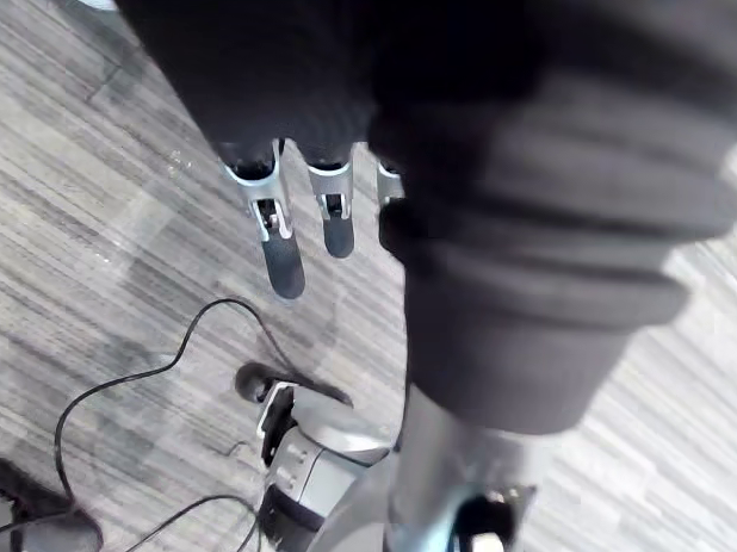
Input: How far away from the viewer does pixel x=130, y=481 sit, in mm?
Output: Maybe 571 millimetres.
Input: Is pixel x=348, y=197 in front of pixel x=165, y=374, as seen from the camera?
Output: yep
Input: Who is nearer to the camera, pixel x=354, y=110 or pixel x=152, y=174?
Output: It looks like pixel x=354, y=110 is nearer.
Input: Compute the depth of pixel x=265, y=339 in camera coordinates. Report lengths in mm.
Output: 615 millimetres from the camera.
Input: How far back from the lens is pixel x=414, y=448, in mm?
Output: I'd estimate 86 millimetres.
